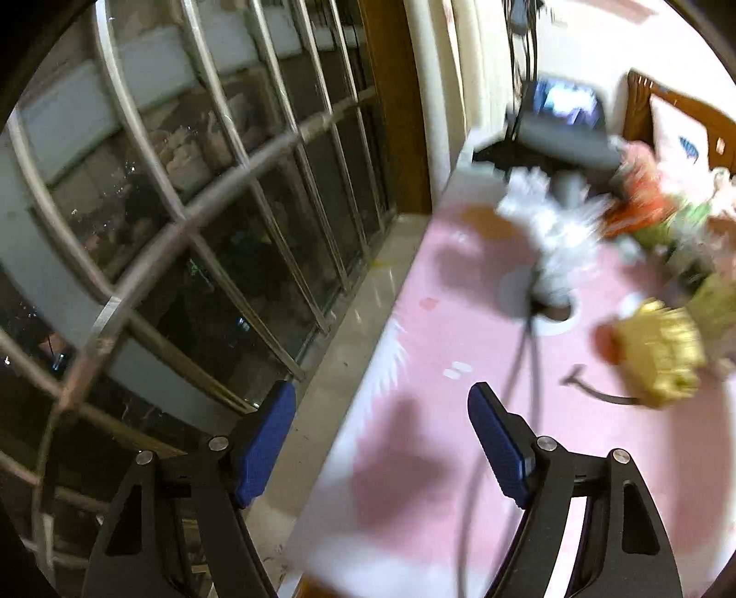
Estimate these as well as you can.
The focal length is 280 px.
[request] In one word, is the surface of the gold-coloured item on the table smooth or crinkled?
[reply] Crinkled
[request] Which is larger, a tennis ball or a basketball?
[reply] A basketball is larger than a tennis ball.
[request] Which is closer to the camera if you compare the spot at pixel 403,74 and the spot at pixel 382,261?
[reply] The spot at pixel 403,74.
[request] What's the camera's distance to the pink desk at 460,414?
[reply] Depth: 15.8 cm.
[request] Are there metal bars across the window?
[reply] Yes, metal bars run across the window.
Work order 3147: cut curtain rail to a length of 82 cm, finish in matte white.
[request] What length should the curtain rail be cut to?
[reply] 82 cm
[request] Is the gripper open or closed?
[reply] It is open.
